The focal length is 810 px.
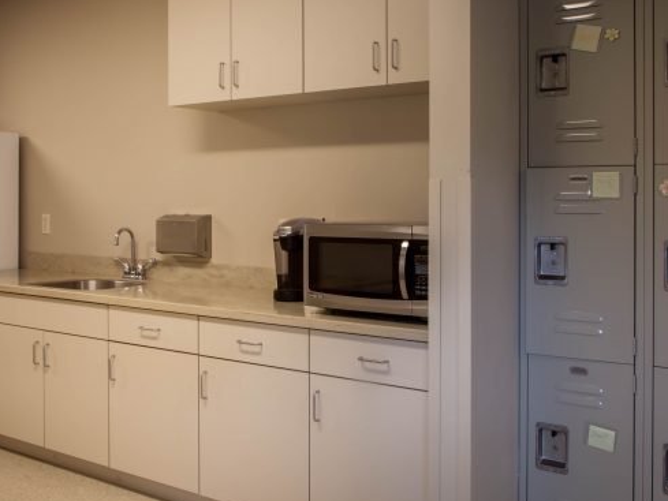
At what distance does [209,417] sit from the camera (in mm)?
3087

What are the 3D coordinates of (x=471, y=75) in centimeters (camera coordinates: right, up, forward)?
(40, 51, 236)

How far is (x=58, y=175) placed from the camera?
15.2 ft

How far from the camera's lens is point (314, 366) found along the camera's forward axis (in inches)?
110

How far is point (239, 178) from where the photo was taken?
3838 millimetres

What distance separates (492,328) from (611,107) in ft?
2.69

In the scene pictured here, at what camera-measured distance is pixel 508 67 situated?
268 centimetres

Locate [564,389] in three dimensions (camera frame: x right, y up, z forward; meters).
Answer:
(0.78, -0.47, 2.75)

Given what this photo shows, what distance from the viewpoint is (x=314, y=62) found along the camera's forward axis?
3160 mm

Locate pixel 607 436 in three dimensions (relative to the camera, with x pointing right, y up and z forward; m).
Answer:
(0.90, -0.61, 2.68)

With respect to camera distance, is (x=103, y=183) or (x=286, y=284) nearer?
(x=286, y=284)

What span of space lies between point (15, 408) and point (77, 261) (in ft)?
3.21

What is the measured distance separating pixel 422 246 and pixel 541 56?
79 centimetres

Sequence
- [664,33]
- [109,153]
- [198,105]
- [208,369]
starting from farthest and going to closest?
1. [109,153]
2. [198,105]
3. [208,369]
4. [664,33]

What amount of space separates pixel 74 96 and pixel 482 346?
3.05 meters

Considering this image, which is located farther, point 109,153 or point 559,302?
point 109,153

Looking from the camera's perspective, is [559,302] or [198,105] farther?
[198,105]

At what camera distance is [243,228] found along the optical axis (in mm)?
3828

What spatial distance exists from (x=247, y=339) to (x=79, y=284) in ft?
5.46

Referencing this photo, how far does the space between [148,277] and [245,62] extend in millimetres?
1377

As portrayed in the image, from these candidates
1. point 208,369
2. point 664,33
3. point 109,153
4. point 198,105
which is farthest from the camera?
point 109,153

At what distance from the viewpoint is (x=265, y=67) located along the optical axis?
3.31m

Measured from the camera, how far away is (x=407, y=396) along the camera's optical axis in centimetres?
257
